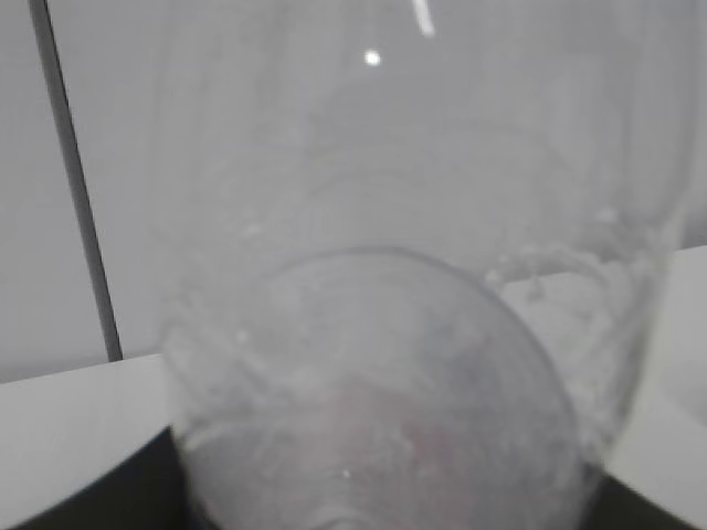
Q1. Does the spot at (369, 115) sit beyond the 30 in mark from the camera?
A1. no

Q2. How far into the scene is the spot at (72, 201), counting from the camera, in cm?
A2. approx. 31 cm

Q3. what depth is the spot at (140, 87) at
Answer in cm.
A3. approx. 29 cm

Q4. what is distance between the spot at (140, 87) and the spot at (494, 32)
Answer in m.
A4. approx. 0.22 m

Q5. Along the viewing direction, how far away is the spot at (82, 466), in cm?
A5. approx. 28 cm

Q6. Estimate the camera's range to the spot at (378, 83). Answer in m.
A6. approx. 0.34 m

